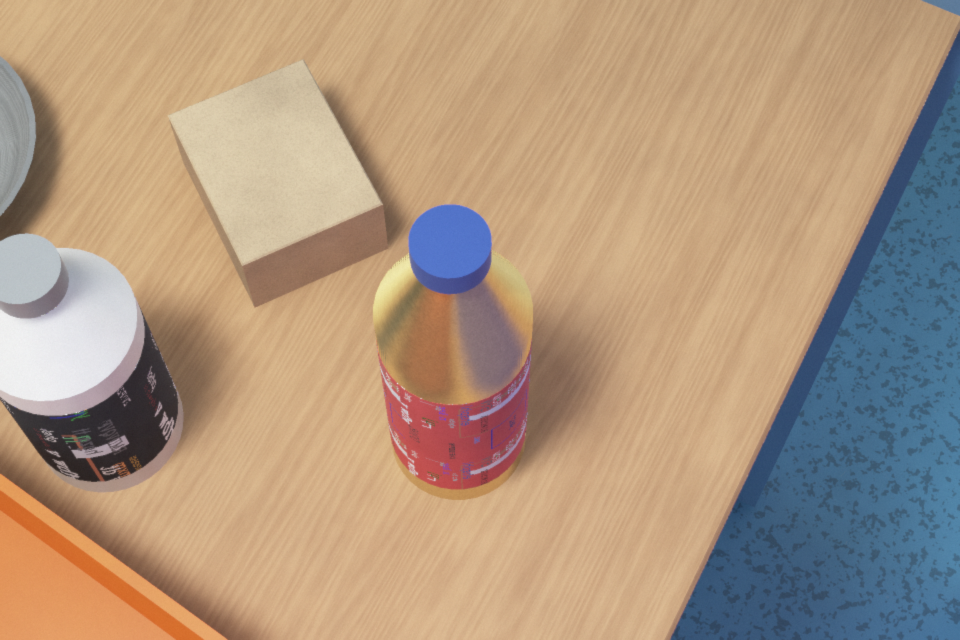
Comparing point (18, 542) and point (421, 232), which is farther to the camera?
point (18, 542)

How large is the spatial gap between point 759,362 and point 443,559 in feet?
0.586

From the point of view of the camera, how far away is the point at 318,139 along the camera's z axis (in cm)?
77.3

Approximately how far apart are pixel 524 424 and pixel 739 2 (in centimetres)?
28.4

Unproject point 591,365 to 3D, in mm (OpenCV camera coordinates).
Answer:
(53, 22, 774)

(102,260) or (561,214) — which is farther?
(561,214)

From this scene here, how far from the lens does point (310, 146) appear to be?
77.2 cm

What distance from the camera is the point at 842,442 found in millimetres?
1610

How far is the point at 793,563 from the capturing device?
1.558m

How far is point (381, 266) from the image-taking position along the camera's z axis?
797 millimetres

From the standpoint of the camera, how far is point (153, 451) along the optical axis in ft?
2.405

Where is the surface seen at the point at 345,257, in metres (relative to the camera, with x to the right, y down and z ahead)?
(-0.065, -0.030, 0.786)

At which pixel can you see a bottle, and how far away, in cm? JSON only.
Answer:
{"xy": [83, 367], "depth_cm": 64.3}

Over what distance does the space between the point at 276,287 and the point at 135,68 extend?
6.16 inches

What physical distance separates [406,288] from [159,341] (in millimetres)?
216

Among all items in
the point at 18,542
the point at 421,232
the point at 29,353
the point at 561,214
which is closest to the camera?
the point at 421,232

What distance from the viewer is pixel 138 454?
723 mm

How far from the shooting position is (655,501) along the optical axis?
74.5 cm
